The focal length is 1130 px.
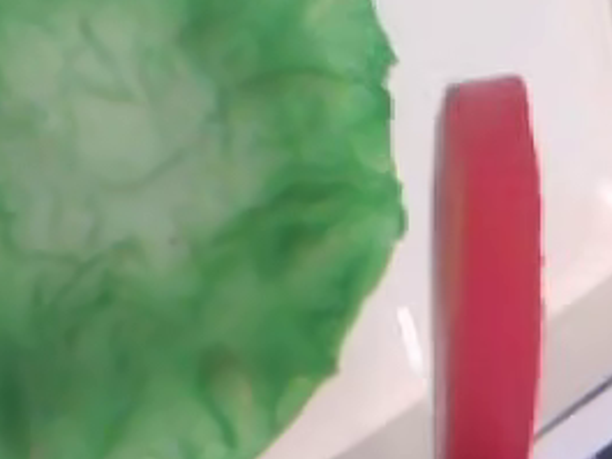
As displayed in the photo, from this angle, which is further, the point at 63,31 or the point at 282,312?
the point at 282,312

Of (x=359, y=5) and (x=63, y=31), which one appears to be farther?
(x=359, y=5)

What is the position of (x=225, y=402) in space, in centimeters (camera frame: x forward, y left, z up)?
(21.1, 1.5, -3.2)

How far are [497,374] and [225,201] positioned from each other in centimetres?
11.4

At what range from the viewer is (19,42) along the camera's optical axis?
7.31 inches

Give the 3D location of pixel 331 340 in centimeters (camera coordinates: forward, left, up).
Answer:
(22.1, -0.5, -2.2)

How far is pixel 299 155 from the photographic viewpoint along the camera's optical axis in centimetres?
21.2

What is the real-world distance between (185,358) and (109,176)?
0.036 m

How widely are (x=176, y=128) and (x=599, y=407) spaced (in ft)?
0.462

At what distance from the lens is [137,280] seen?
200mm

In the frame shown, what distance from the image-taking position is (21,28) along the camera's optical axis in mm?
185

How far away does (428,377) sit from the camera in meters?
0.265

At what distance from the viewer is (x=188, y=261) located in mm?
205

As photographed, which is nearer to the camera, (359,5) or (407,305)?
(359,5)

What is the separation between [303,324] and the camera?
0.218 meters

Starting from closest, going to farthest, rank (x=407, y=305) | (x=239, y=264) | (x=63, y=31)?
(x=63, y=31) < (x=239, y=264) < (x=407, y=305)

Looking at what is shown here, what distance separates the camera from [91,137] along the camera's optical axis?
19.3 cm

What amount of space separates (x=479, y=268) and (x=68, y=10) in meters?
0.111

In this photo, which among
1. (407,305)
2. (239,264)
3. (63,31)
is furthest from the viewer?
(407,305)

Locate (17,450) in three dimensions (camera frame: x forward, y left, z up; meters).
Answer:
(0.193, 0.047, -0.037)

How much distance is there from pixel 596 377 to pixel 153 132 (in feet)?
0.409

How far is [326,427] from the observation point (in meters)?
0.252
